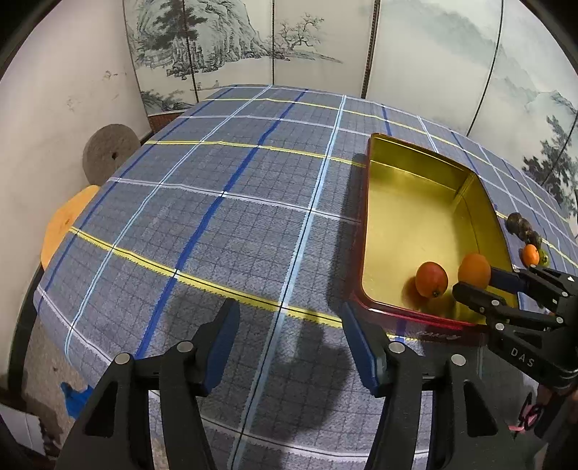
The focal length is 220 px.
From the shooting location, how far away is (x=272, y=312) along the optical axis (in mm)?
170

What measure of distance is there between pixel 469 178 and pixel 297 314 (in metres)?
0.310

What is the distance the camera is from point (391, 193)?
25.8cm

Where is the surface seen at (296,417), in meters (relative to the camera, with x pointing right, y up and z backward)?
(0.006, -0.129, -0.119)

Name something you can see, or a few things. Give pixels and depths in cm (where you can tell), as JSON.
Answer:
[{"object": "scuffed pale wall", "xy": [71, 101]}, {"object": "round grey stone disc", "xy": [107, 154], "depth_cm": 99.2}, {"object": "folding screen", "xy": [289, 39]}, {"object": "orange stool", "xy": [66, 224]}, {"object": "counter", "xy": [216, 217], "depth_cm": 22.8}]

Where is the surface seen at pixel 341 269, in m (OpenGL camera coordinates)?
(0.047, -0.030, -0.194)

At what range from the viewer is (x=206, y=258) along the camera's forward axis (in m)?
0.197

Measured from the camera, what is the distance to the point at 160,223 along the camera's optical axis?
0.730 ft

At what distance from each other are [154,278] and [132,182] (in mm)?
186

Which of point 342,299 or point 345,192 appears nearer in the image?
point 342,299

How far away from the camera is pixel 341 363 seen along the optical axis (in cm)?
14.5

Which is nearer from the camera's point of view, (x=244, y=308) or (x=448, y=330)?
(x=448, y=330)

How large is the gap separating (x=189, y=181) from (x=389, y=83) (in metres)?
0.831

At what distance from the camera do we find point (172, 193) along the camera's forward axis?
25.2 cm

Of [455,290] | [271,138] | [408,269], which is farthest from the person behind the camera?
[271,138]

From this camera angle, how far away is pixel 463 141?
0.418m

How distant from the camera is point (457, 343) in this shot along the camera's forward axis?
14.3cm

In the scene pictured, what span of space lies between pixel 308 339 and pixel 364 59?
927 millimetres
